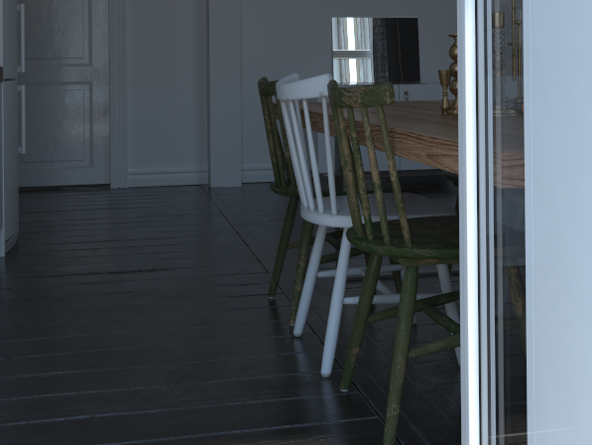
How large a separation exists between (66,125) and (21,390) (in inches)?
162

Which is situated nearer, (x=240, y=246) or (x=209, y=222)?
(x=240, y=246)

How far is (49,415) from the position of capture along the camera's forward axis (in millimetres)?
2298

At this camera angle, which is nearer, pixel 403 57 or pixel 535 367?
pixel 403 57

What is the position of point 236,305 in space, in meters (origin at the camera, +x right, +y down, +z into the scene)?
(-0.22, 0.29, 3.28)

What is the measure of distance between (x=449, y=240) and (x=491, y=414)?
10.9 metres

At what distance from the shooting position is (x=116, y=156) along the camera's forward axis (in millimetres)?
6359

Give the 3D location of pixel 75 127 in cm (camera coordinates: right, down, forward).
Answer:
(-160, -68, 634)

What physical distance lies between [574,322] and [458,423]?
41.0ft

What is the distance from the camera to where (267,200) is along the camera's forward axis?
576 cm

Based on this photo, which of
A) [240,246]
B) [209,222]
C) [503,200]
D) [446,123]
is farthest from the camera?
[503,200]

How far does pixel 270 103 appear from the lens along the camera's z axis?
2992 mm

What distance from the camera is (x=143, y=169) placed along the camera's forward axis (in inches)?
254

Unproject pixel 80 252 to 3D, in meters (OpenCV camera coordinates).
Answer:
(-1.01, 0.14, 4.21)

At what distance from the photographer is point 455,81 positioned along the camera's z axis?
2644mm

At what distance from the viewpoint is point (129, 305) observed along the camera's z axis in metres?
3.30

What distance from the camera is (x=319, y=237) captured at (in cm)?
281

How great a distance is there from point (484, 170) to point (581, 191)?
8.13m

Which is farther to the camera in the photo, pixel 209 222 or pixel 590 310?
pixel 590 310

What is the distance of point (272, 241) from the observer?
4.38 m

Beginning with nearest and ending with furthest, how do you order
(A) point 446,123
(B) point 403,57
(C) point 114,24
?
(A) point 446,123 < (C) point 114,24 < (B) point 403,57

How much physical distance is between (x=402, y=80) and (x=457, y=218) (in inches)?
173

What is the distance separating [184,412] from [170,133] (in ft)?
14.2
